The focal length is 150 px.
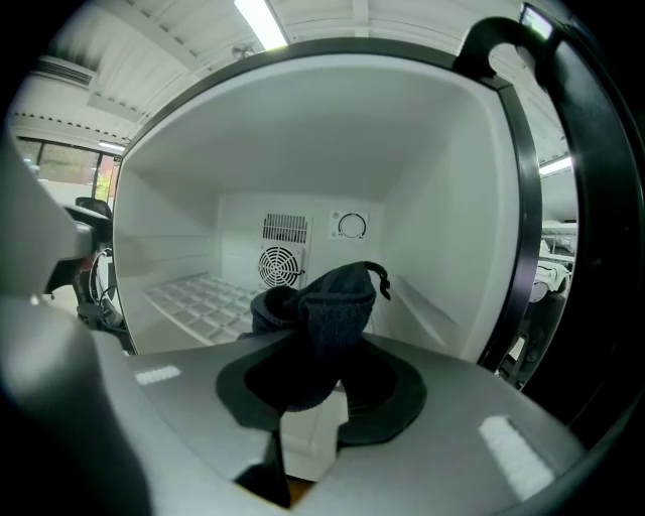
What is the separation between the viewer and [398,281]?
0.455ft

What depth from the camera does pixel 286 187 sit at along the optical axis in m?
0.236

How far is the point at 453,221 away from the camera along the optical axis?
0.064m

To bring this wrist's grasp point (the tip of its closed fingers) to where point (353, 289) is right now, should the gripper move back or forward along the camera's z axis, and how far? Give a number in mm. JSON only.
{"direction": "back", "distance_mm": 21}

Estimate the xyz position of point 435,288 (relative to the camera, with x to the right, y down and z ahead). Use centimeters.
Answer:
(6.4, 1.9, 7.4)

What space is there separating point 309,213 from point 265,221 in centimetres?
9.0

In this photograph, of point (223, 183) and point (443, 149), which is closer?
point (443, 149)

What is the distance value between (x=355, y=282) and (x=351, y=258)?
165 mm

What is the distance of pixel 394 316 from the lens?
0.134m

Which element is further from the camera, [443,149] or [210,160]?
[210,160]

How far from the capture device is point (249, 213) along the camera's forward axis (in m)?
0.282

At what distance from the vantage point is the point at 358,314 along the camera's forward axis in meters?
0.075

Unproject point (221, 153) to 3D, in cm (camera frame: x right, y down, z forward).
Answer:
(-10.6, -10.5, 12.3)

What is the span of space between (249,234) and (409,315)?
298 millimetres

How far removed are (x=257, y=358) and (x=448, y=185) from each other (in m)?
0.131

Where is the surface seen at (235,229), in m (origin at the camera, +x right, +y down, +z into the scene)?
(-0.187, -0.055, 0.293)

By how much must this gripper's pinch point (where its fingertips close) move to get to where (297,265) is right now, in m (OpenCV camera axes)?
(-0.039, -0.035, 0.159)

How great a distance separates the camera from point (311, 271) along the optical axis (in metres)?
0.268

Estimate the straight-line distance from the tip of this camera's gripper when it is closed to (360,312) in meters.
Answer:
0.046

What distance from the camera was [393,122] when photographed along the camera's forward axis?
0.221 feet

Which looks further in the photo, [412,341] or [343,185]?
[343,185]

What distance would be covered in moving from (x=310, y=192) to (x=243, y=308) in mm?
211

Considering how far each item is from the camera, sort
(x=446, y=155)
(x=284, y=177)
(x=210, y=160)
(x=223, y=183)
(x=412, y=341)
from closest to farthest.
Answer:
1. (x=446, y=155)
2. (x=412, y=341)
3. (x=210, y=160)
4. (x=284, y=177)
5. (x=223, y=183)

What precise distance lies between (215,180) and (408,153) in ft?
0.905

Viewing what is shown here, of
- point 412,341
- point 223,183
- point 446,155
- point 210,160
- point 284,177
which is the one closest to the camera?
point 446,155

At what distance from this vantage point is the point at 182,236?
0.741 feet

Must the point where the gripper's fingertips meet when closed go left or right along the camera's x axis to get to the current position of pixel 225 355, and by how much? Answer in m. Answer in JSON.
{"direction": "left", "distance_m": 0.037}
